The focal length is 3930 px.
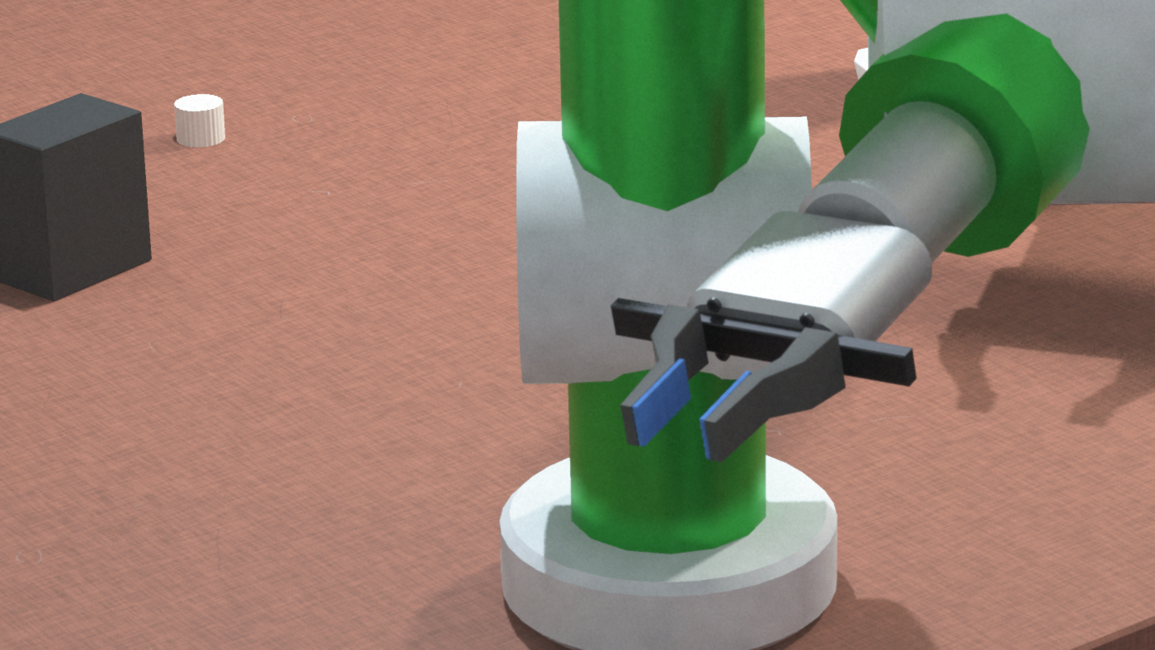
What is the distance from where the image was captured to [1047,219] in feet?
6.22

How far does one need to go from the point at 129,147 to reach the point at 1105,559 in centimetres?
53.3

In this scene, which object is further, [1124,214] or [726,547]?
[1124,214]

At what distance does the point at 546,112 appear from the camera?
2.04m

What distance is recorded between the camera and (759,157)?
1.46m

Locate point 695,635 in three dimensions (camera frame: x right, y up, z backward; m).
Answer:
(0.045, -0.117, -1.486)

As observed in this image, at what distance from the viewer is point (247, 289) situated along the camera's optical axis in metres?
1.84

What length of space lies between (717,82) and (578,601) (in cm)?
20.8

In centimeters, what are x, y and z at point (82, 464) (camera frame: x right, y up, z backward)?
(-21.0, -5.9, -166.7)

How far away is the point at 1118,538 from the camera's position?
62.31 inches

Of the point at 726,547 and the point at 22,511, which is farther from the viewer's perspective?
the point at 22,511

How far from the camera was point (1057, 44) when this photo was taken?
4.357 feet

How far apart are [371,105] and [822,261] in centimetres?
83.0

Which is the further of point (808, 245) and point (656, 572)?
point (656, 572)

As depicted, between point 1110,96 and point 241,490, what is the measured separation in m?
0.47

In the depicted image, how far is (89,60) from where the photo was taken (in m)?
2.13

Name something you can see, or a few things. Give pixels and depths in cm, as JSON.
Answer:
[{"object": "cap", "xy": [200, 120], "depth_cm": 200.4}]

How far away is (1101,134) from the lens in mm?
1337
